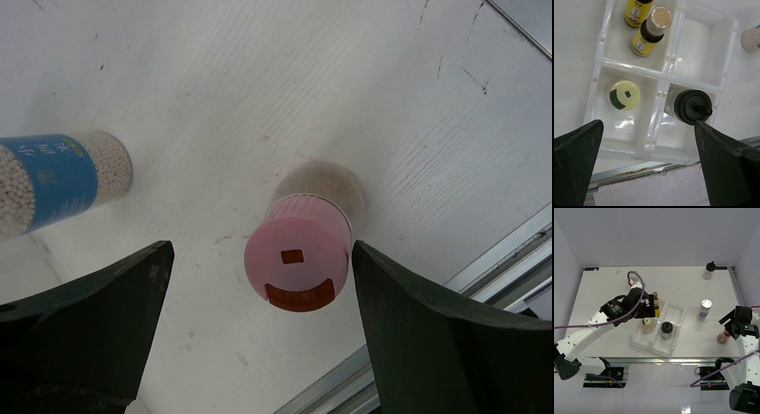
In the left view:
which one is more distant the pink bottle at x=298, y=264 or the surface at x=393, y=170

I'd go with the surface at x=393, y=170.

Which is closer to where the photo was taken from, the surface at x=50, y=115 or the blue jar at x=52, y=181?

The blue jar at x=52, y=181 is closest.

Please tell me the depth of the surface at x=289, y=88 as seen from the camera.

That's 23.0 centimeters.

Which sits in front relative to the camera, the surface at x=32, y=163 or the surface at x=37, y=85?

Pretty sure it's the surface at x=32, y=163.

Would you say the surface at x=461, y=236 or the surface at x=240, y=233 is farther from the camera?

Probably the surface at x=240, y=233.

